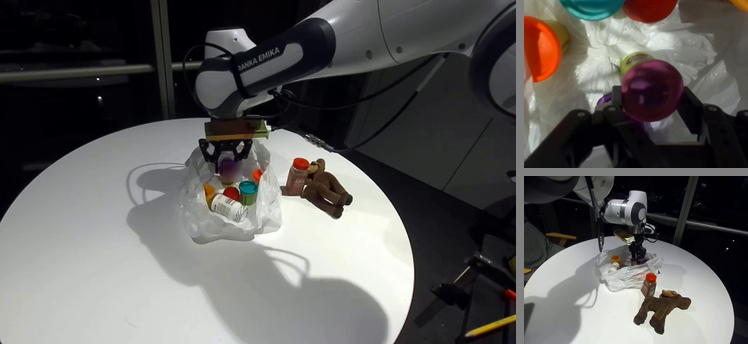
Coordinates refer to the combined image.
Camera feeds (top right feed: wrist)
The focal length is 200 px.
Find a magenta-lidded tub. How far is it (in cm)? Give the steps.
Pixel: (652, 92)
Endpoints: (622, 88), (683, 84)
Apparent size = sqrt((683 - 622)^2 + (88 - 84)^2) = 61 px
True size: about 4.6 cm
Depth = focal length * true size / apparent size = 200 * 4.6 / 61 = 15.1 cm
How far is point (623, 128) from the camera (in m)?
0.098
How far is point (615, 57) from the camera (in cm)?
19.5
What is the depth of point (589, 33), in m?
0.192
